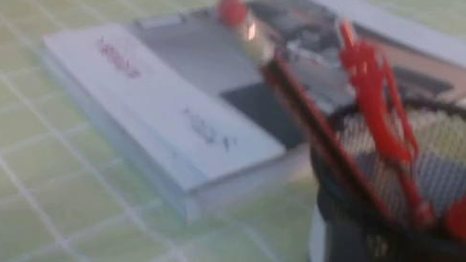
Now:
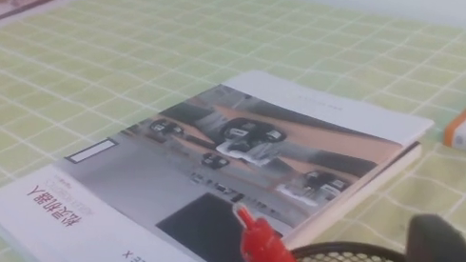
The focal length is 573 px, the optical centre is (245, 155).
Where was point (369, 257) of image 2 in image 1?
[464, 125]
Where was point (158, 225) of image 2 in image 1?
[221, 93]
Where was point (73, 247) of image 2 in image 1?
[133, 95]
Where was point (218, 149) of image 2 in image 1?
[288, 45]
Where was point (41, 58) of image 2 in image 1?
out of view
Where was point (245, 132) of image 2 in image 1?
[318, 37]
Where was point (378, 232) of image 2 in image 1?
hidden
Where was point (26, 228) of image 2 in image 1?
[87, 71]
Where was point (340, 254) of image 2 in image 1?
[433, 117]
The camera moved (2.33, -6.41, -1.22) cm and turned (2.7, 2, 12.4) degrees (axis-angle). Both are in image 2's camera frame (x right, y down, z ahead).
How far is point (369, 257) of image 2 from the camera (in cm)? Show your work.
In image 1: (464, 125)
Lens distortion: small
With the camera's turn undone = (464, 125) rotated by (-2.7, -2, -12.4) degrees = (432, 109)
Parallax in y = 109 - 257 = -148 px
Pixels from centre = 109 - 155 = -46 px
Depth = (focal length * move down - pixels from centre * move ahead) / parallax = (573 * (-6.41) - (-46) * (-1.22)) / (-148) = (-3672.93 - 56.12) / (-148) = -3729.05 / (-148) = 25.2 cm
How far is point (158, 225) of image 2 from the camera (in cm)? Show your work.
In image 1: (221, 93)
Lens distortion: small
With the camera's turn undone = (221, 93) rotated by (-2.7, -2, -12.4) degrees = (191, 129)
Parallax in y = 129 - 225 = -96 px
Pixels from centre = 129 - 155 = -26 px
Depth = (focal length * move down - pixels from centre * move ahead) / parallax = (573 * (-6.41) - (-26) * (-1.22)) / (-96) = (-3672.93 - 31.72) / (-96) = -3704.65 / (-96) = 38.6 cm
